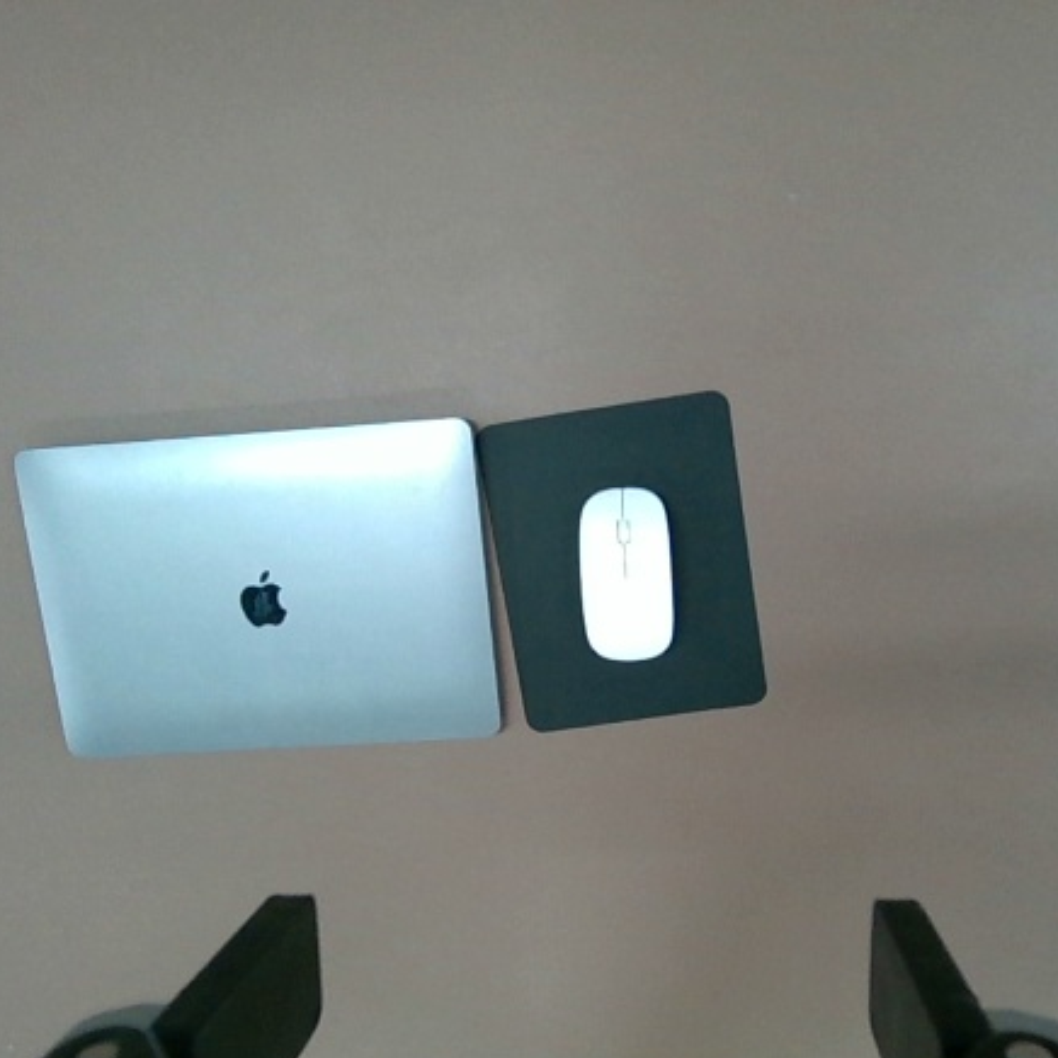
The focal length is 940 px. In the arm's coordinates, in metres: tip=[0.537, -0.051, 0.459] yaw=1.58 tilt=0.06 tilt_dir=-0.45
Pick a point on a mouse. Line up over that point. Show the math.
Mouse: at (624, 573)
Where the gripper would land: (655, 593)
Gap right in the picture ≈ -0.020 m
Gap up in the picture ≈ 0.013 m
Picture right, in the arm's axes = (cos(yaw), sin(yaw)) = (cos(1.58), sin(1.58)) = (-0.009, 1.000)
Picture up, in the arm's axes = (-sin(yaw), cos(yaw)) = (-1.000, -0.009)
Move = gap right · picture right + gap up · picture up = -0.020 · (-0.009, 1.000) + 0.013 · (-1.000, -0.009) = (-0.013, -0.020) m
Goal = tip + move = (0.537, -0.051) + (-0.013, -0.020) = (0.524, -0.071) m
Length of the move = √((-0.013)² + (-0.020)²) = 0.024 m
Lined up to begin with (within 0.02 m)? 0.024 ≥ 0.02, so no
